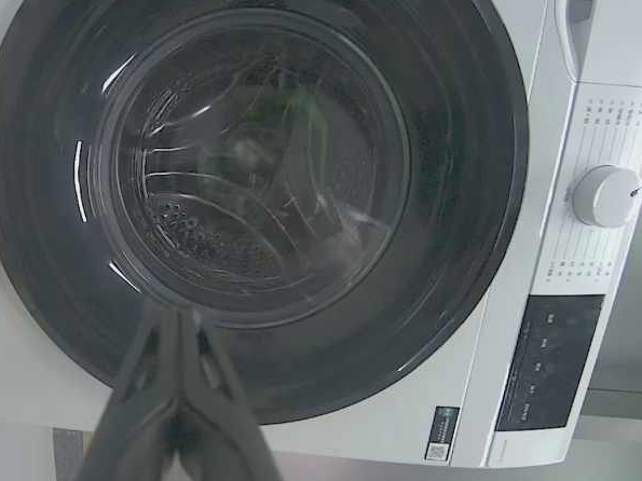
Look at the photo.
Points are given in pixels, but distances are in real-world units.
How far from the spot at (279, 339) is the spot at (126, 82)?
11.4 inches
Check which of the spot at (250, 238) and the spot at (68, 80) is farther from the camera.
the spot at (250, 238)
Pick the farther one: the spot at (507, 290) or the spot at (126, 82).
the spot at (507, 290)
